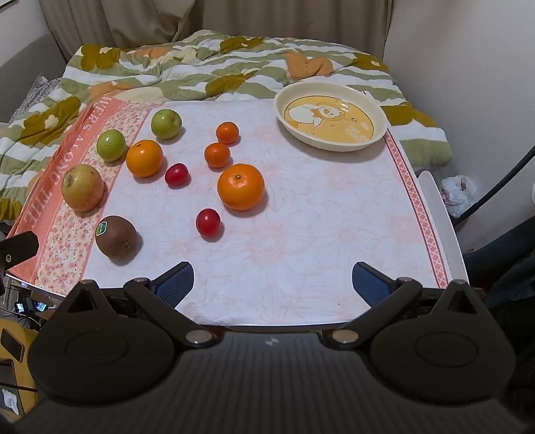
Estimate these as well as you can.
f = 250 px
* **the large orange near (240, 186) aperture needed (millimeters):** 56
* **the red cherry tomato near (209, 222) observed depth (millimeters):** 276
